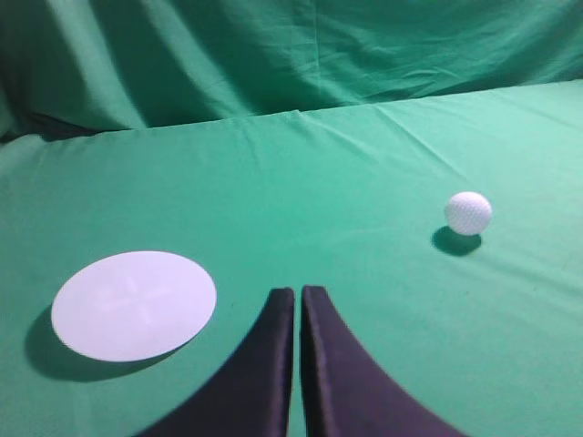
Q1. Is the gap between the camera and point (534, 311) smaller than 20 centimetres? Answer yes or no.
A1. No.

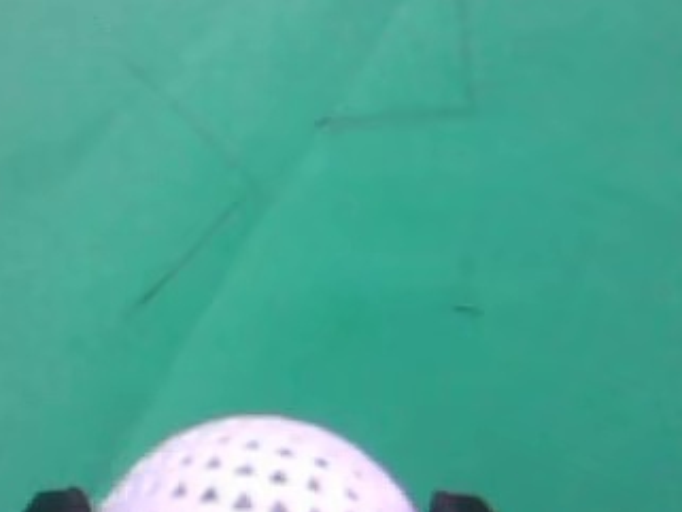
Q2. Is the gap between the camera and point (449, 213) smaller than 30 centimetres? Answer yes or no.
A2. Yes.

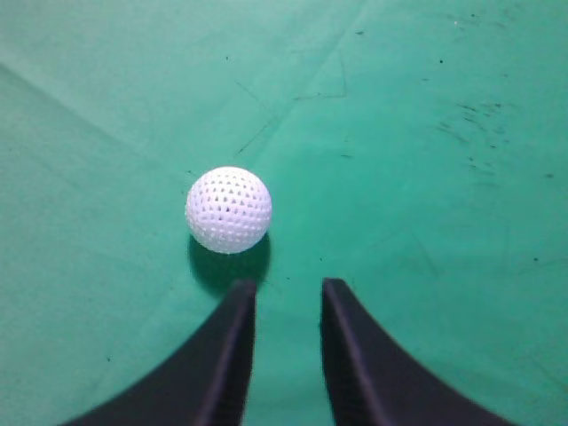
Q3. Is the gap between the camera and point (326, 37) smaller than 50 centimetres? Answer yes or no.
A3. Yes.

